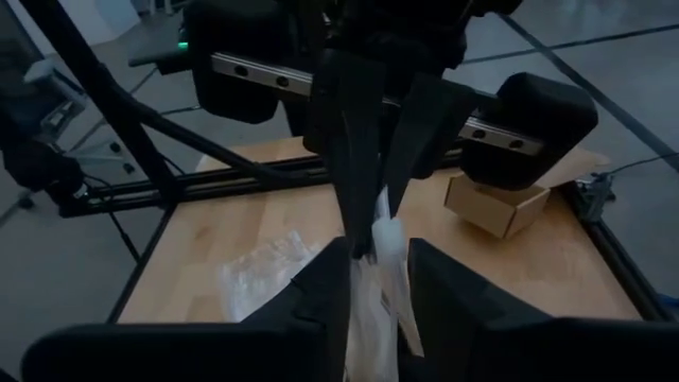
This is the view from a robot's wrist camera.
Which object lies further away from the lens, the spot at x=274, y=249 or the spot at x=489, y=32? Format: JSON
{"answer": "spot at x=489, y=32"}

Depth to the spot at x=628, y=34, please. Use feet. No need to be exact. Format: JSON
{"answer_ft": 8}

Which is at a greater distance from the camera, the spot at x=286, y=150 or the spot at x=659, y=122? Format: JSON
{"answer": "spot at x=659, y=122"}

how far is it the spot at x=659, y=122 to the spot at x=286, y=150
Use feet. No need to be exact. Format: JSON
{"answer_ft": 6}

